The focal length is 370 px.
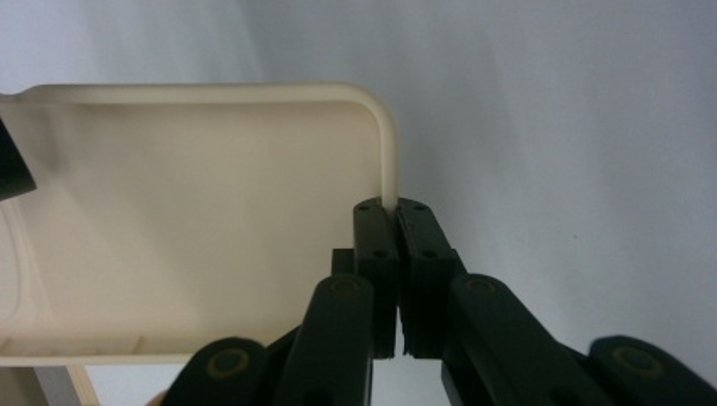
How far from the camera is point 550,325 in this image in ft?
0.521

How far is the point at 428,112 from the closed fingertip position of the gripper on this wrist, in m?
0.073

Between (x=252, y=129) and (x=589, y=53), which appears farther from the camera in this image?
(x=589, y=53)

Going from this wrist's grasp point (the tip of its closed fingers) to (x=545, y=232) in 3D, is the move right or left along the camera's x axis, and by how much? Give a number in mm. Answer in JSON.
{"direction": "right", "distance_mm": 69}

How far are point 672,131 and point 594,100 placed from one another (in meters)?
0.027

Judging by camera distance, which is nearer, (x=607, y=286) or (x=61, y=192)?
(x=61, y=192)

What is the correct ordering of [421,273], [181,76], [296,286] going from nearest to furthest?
[421,273]
[296,286]
[181,76]

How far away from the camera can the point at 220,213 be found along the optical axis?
106 millimetres

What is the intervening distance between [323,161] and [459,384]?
63mm

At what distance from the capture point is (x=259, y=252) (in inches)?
4.44

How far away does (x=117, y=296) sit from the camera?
0.116 metres

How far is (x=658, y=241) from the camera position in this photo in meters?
0.136

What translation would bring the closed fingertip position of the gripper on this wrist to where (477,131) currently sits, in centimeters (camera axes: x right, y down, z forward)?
(4.2, -3.8, 4.3)

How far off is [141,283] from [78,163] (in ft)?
0.131

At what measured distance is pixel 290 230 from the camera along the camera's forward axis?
109 millimetres

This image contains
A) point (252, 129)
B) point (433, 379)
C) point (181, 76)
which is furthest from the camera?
point (181, 76)

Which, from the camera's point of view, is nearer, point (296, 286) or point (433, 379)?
point (296, 286)

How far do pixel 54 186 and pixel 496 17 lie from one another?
163mm

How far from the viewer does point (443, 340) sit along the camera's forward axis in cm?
7.3

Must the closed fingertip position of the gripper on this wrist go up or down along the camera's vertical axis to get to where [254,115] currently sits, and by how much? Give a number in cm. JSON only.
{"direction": "up", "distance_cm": 3.0}

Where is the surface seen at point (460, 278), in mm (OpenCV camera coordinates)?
(19, 14, 68)

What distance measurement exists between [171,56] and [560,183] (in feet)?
0.747

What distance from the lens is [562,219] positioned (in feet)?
0.488

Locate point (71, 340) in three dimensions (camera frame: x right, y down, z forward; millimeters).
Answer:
(-94, 45, 120)

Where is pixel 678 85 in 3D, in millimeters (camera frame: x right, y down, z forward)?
(110, -41, 125)

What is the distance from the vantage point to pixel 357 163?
4.00 inches

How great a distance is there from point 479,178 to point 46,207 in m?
0.154
